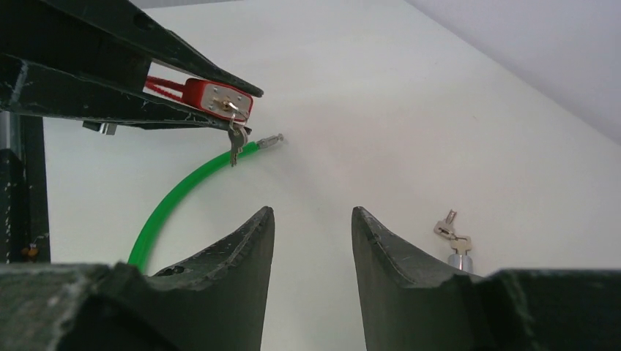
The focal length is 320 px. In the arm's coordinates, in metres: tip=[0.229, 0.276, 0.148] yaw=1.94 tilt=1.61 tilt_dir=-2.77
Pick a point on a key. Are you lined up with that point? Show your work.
Key: at (238, 135)
Spot straight below the gripper: (292, 313)
Gap right in the picture ≈ -0.045 m
Gap up in the picture ≈ 0.064 m
Picture right, in the arm's axes = (cos(yaw), sin(yaw)) = (cos(1.94), sin(1.94)) = (-0.361, 0.933)
Picture up, in the arm's axes = (-sin(yaw), cos(yaw)) = (-0.933, -0.361)
Move = gap right * picture right + gap up * picture up = -0.045 * (-0.361, 0.933) + 0.064 * (-0.933, -0.361) = (-0.043, -0.065) m
Target = tip + move = (0.229, 0.276) + (-0.043, -0.065) = (0.186, 0.211) m
Distance to move = sqrt((-0.043)^2 + (-0.065)^2) = 0.078 m
Lined up (within 0.02 m)? 0.078 >= 0.02, so no
